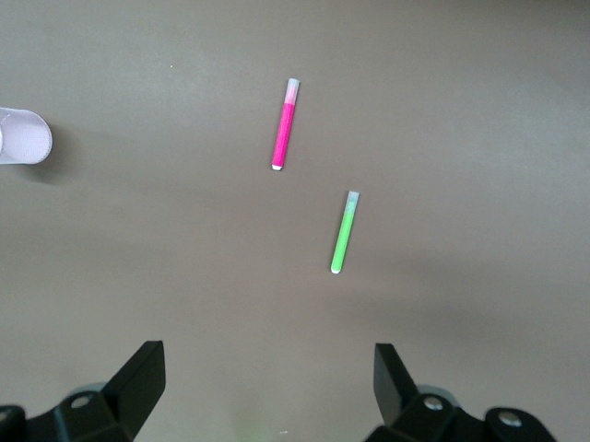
**Question:** Which direction on screen, down or up, brings the green pen near (353, 195) to the magenta pen near (288, 114)? Answer in JSON.
**Answer:** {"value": "up"}

**Question:** Should the robot move its gripper left or right to get away from the green pen near (353, 195)? Answer in JSON.
**Answer:** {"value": "left"}

